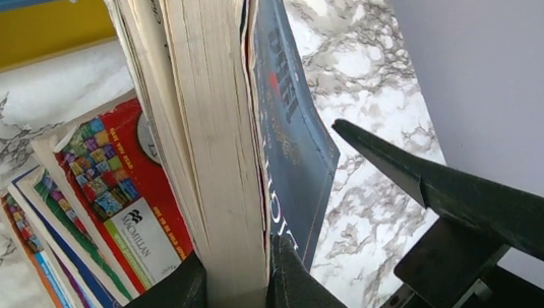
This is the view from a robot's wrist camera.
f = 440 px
Guess how far the spot at pixel column 501, row 116 is from the lens. Use a full sentence.

The distance from the camera to the spot at pixel column 501, row 116 is 72.4 centimetres.

Looking at this photo, what's the depth of the spot at pixel column 417, row 72? Use a full sentence.

In this image, the depth of the spot at pixel column 417, row 72 is roughly 79.9 centimetres.

How far off is the spot at pixel column 334, row 193 from whoever took this picture? Use a full sentence.

From the viewpoint of this photo, the spot at pixel column 334, row 193 is 59.4 centimetres away.

From the camera's viewpoint, is the spot at pixel column 308, row 142 closer in than the spot at pixel column 363, row 175?

yep

Quick one: depth of the spot at pixel column 124, row 216? Use a full sentence.

The spot at pixel column 124, row 216 has a depth from the camera of 25.1 centimetres.

What's the depth to the spot at pixel column 366, row 144? Use a full sentence.

The spot at pixel column 366, row 144 sits 20.5 centimetres from the camera.

